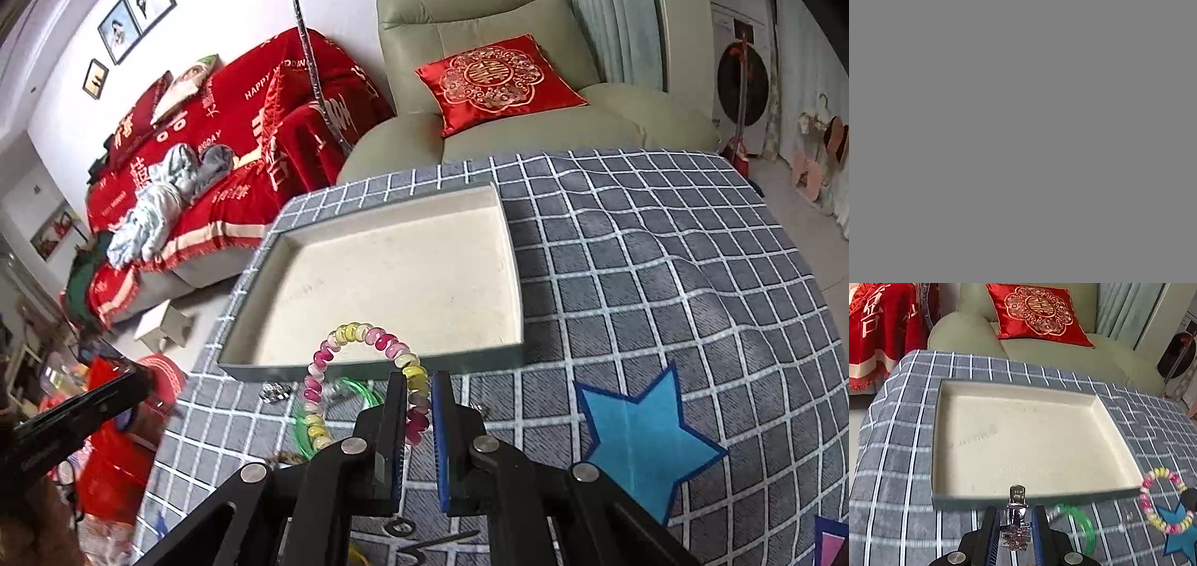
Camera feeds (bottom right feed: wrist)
the surface at [888, 302] range from camera: 0.644 m.
closer one (the surface at [1188, 457], the surface at [883, 370]): The surface at [1188, 457].
farther target (the surface at [1125, 409], the surface at [863, 544]): The surface at [1125, 409].
the surface at [931, 543] distance to camera: 0.209 m.
depth reading for the surface at [900, 519]: 0.217 m.
3D dist the surface at [1125, 409] to the surface at [888, 302]: 0.809 m.
